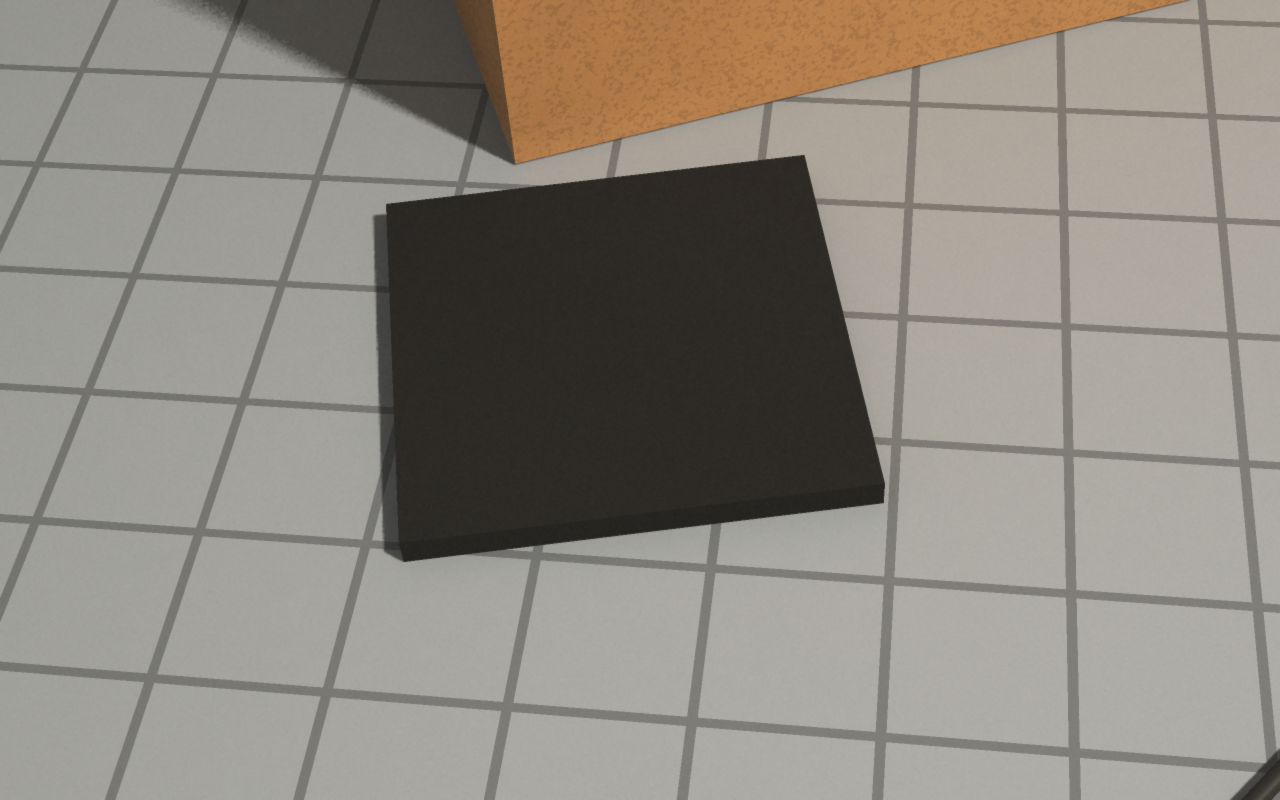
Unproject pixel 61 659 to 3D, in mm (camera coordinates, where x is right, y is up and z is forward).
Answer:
(-123, -55, 416)

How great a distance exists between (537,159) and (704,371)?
0.302ft

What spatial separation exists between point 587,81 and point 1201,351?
0.540 ft

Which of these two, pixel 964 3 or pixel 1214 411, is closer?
pixel 1214 411

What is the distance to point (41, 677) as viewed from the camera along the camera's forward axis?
1.355ft

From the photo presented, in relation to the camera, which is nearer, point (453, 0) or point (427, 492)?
point (427, 492)

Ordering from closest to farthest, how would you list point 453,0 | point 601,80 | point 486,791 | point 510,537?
point 486,791
point 510,537
point 601,80
point 453,0

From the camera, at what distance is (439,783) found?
391mm

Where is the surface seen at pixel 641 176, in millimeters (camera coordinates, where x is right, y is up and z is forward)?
(0, 56, 492)

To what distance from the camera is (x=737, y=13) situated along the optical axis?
49.1 centimetres

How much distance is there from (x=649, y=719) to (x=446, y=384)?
0.098m

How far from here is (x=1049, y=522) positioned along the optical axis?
0.424m

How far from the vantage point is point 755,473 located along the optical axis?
0.429 m

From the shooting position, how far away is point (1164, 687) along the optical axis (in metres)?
0.396

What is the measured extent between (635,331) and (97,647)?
14.0 centimetres

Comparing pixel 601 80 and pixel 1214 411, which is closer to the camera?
pixel 1214 411

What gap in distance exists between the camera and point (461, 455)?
43.7 centimetres

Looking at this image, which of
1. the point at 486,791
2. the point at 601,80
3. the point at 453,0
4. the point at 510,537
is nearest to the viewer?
the point at 486,791

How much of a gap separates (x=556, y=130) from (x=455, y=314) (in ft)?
0.216

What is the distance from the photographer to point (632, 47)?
48.9 cm

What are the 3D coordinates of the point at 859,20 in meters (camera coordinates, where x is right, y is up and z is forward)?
(0.057, 0.098, 0.505)

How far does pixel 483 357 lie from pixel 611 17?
9.3 centimetres

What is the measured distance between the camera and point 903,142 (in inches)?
19.88
